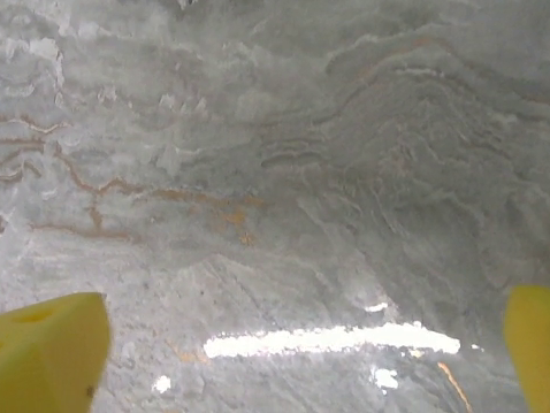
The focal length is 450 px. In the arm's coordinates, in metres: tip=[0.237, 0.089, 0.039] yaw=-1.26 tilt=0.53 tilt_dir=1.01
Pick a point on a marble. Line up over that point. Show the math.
Marble: pixel (293, 112)
Where the gripper would land: (342, 269)
Offset right in the image: about -0.012 m
Offset up in the image: about 0.042 m
Image right, in the arm's axes = (cos(yaw), sin(yaw)) = (cos(-1.26), sin(-1.26)) = (0.306, -0.952)
Image up, in the arm's axes = (-sin(yaw), cos(yaw)) = (0.952, 0.306)
Move = offset right * image right + offset up * image up = -0.012 * (0.306, -0.952) + 0.042 * (0.952, 0.306) = (0.036, 0.024) m
Target = tip + move = (0.237, 0.089) + (0.036, 0.024) = (0.273, 0.113) m
Distance to move = sqrt(0.036^2 + 0.024^2) = 0.043 m
Lined up to begin with (within 0.02 m)? 0.043 >= 0.02, so no
